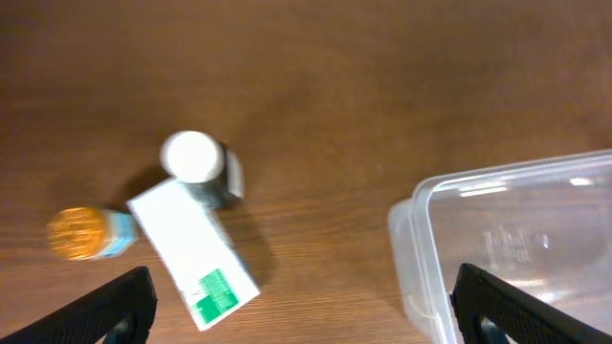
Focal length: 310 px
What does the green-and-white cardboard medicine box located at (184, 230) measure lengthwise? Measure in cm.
about 12.0 centimeters
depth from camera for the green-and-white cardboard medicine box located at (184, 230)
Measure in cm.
about 25.2 centimeters
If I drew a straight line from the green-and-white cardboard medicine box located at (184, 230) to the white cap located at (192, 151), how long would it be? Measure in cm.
about 9.4 centimeters
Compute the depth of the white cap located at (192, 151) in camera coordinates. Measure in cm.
about 18.6 centimeters
